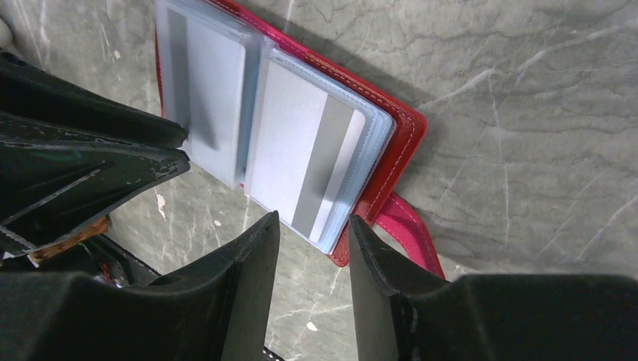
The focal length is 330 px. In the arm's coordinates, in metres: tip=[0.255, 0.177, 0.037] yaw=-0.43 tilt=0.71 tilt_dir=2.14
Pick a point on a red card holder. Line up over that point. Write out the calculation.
Red card holder: pixel (381, 208)
Spot straight below the gripper: (331, 205)
Error right in the image ≈ 0.023 m
Error up in the image ≈ 0.002 m
Image right, in the arm's axes = (cos(yaw), sin(yaw)) = (cos(-0.43), sin(-0.43)) = (0.909, -0.417)
Image up, in the arm's axes = (-sin(yaw), cos(yaw)) = (0.417, 0.909)
Move = error right × image right + error up × image up = 0.023 × (0.909, -0.417) + 0.002 × (0.417, 0.909) = (0.022, -0.008) m
Target = tip + move = (0.255, 0.177) + (0.022, -0.008) = (0.277, 0.169) m
Length of the move = √(0.022² + (-0.008)²) = 0.023 m
Lined up before the move (within 0.02 m)? 0.023 ≥ 0.02, so no
